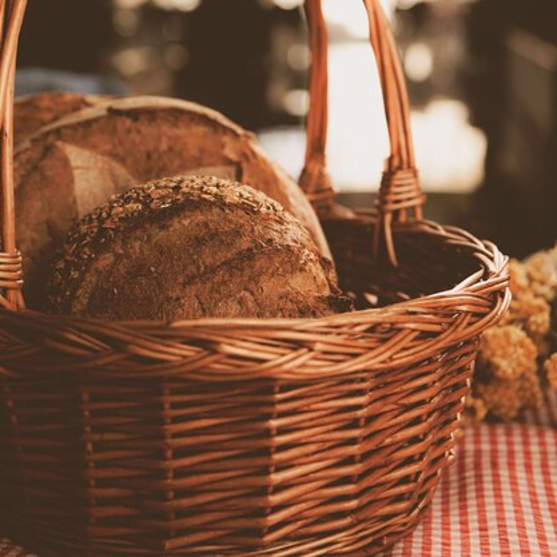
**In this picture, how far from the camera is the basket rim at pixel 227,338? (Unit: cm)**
76.1

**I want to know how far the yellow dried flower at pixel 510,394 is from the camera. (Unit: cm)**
105.9

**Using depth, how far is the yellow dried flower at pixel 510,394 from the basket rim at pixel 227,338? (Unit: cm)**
37.3

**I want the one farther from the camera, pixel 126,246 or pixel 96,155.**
pixel 96,155

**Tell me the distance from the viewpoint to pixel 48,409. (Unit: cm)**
80.0

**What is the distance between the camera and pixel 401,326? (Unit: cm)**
80.1

